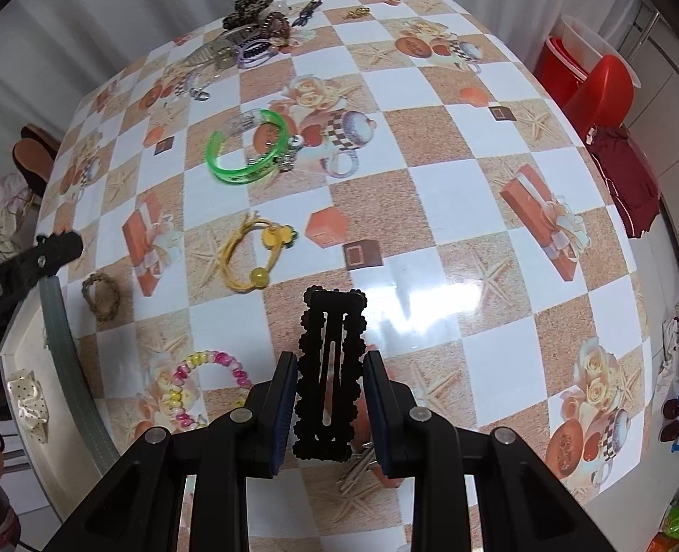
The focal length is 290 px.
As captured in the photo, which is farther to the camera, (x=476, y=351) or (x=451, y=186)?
(x=451, y=186)

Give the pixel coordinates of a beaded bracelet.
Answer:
[205,381]

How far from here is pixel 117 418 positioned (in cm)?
18.8

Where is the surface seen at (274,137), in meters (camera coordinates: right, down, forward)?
(-0.057, -0.125, 0.233)

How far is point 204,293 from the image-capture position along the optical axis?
0.206 m

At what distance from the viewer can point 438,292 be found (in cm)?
19.0

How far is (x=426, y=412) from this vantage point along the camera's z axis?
0.239 feet

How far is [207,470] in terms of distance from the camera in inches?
1.97

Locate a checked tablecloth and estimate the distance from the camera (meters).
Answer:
[430,194], 0.207 meters

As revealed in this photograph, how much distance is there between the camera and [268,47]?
0.272m

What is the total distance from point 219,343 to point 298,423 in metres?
0.108

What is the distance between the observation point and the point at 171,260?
0.216 m

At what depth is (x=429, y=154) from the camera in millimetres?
215

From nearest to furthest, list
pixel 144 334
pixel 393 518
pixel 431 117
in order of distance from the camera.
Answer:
pixel 393 518, pixel 144 334, pixel 431 117

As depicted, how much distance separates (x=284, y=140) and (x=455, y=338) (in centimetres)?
20.1

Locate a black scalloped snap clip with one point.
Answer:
(332, 372)

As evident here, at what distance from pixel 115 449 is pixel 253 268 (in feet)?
0.771

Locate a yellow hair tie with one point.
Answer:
[254,253]

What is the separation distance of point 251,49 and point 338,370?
376mm

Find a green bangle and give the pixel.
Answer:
(247, 147)

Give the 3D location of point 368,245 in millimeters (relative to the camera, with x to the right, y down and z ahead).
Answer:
(21, -21, 202)

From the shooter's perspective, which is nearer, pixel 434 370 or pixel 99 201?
pixel 434 370
